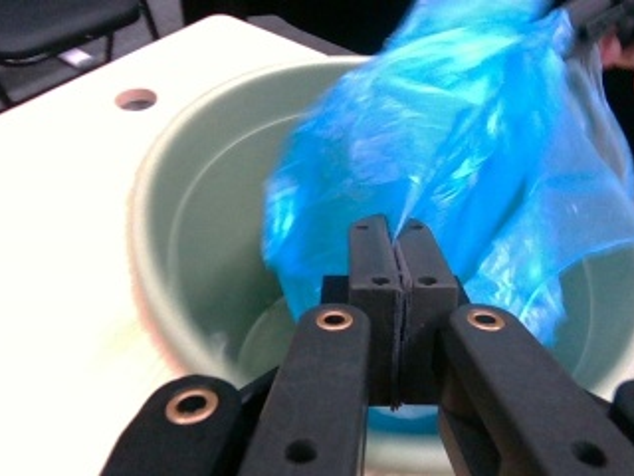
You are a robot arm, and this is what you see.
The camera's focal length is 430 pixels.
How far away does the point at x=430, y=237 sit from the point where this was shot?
Around 4.0 in

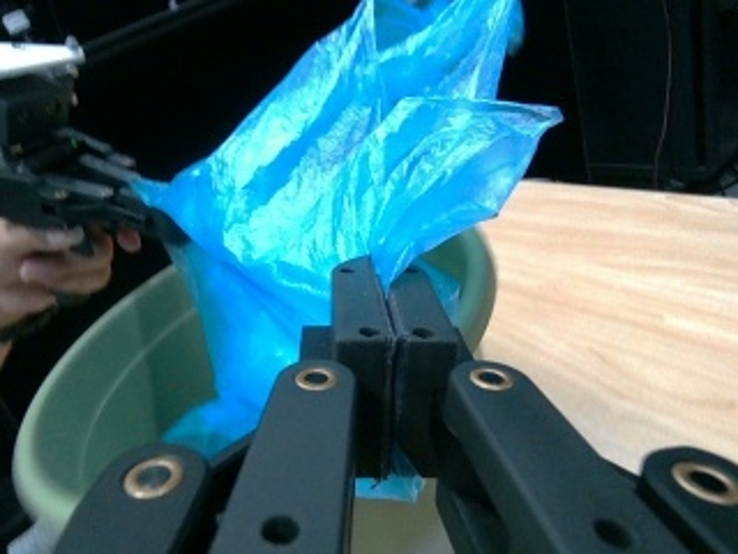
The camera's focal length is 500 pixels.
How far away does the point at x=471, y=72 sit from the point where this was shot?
Around 5.7 in

